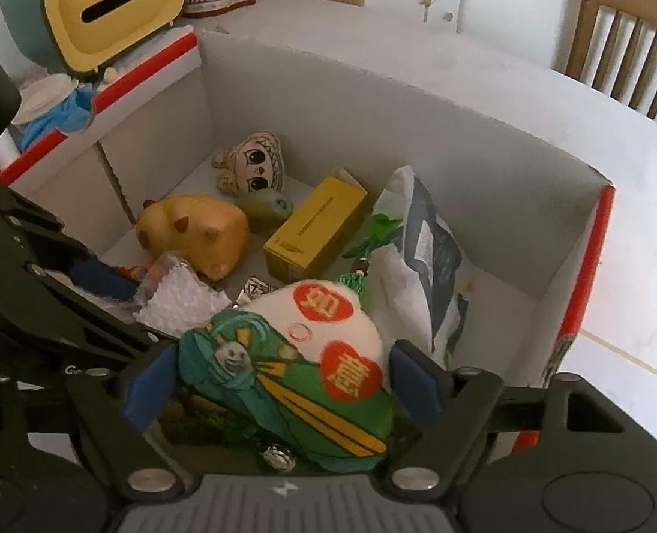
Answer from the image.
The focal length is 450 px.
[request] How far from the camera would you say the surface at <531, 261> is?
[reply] Maybe 24.9 centimetres.
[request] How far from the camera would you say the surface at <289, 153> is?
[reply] Maybe 30.9 centimetres.
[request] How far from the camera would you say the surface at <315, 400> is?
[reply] Maybe 12.6 centimetres.
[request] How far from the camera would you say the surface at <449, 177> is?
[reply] Maybe 24.6 centimetres.
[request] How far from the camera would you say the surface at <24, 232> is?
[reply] Maybe 16.4 centimetres.
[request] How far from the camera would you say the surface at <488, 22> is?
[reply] Maybe 98.2 centimetres.
